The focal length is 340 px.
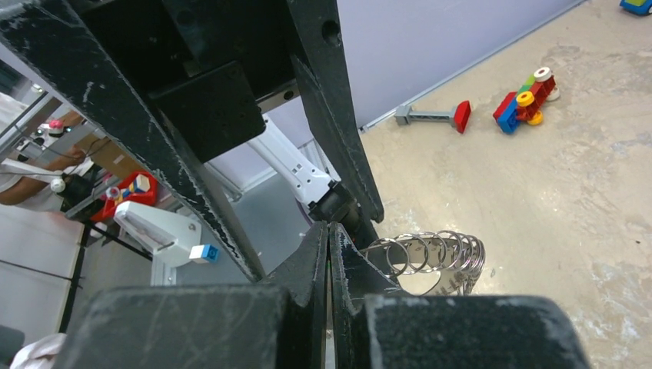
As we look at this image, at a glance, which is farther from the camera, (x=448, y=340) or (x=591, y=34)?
(x=591, y=34)

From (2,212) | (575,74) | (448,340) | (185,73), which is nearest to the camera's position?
(448,340)

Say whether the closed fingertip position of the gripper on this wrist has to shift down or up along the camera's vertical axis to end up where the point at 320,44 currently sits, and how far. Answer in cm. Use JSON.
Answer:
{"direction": "up", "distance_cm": 8.1}

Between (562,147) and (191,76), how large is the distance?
0.638m

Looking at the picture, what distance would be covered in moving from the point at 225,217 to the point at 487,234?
0.529 metres

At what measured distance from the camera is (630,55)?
24.20 inches

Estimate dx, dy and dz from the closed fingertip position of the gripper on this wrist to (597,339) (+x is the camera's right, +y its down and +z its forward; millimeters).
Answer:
(343, 168, 277)

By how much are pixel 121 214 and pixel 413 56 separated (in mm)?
747

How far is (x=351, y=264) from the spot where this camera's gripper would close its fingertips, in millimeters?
54

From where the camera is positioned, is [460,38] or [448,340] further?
[460,38]

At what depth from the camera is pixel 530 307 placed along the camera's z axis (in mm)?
33

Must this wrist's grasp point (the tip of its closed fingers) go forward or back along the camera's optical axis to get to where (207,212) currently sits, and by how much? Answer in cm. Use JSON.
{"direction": "back", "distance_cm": 2.3}

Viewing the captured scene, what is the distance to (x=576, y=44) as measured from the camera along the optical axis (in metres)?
0.681

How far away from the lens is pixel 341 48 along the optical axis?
0.131 metres

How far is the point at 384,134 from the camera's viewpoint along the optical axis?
791mm

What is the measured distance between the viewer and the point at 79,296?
2429 millimetres

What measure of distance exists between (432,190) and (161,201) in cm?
90.7

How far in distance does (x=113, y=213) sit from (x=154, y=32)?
118.8 cm

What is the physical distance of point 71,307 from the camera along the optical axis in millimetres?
2374

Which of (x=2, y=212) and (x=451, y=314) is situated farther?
(x=2, y=212)

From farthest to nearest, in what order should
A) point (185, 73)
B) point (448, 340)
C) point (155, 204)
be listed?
point (155, 204), point (185, 73), point (448, 340)

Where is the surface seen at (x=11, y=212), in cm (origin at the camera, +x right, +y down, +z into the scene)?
(-233.8, 17.0, 240.4)

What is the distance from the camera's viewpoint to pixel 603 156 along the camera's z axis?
1.775 feet

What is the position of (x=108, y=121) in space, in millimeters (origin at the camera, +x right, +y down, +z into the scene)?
(-74, -22, 109)

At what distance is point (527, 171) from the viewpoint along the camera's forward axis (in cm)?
58.5

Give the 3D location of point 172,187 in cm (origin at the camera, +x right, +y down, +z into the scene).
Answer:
(-5.8, 0.0, 12.1)

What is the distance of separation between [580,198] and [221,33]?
59.0cm
